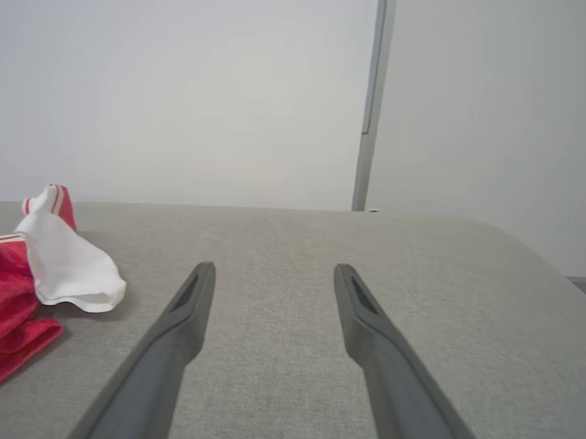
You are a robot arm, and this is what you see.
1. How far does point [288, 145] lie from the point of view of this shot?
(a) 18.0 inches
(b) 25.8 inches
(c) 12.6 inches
b
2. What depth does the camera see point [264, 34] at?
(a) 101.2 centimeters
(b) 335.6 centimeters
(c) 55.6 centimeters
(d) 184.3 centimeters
c
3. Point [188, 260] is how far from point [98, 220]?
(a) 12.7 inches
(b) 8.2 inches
b
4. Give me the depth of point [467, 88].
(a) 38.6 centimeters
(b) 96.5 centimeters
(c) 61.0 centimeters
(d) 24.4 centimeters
c
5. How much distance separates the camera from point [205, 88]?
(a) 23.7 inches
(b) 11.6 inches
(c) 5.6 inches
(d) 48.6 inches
a
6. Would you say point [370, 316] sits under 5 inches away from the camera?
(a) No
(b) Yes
b
